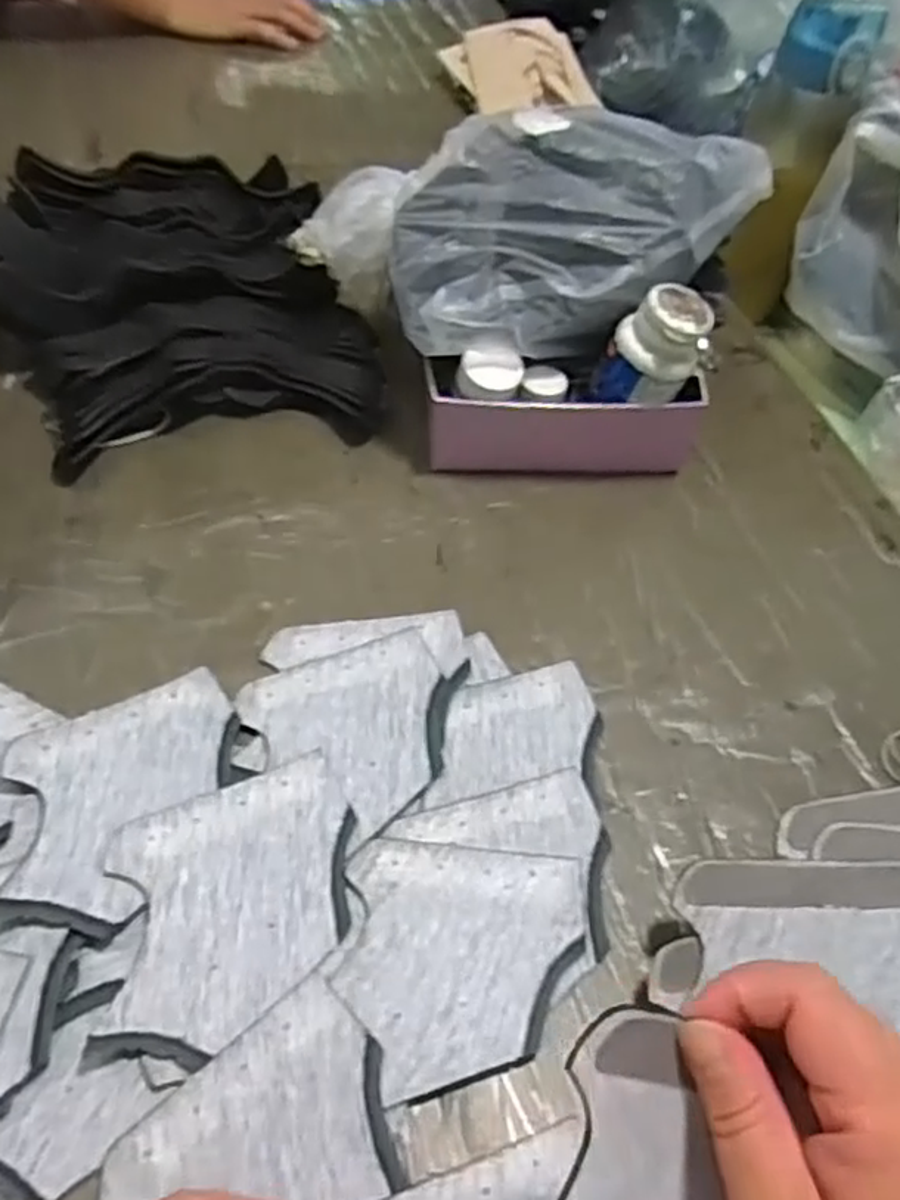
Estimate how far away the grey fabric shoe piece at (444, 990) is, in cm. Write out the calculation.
Edges: (391, 839), (391, 1107)
Actual span ≈ 11.5 cm
Span in the image = 1107 − 839 = 268 px
Focal length ≈ 940 px
Distance from the camera = focal length × actual span / span in the image = 940 × 11.5 / 268 = 40.3 cm
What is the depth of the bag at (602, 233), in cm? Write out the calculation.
Edges: (404, 197), (768, 197)
Actual span ≈ 21.6 cm
Span in the image = 768 − 404 = 364 px
Distance from the camera = focal length × actual span / span in the image = 940 × 21.6 / 364 = 55.8 cm
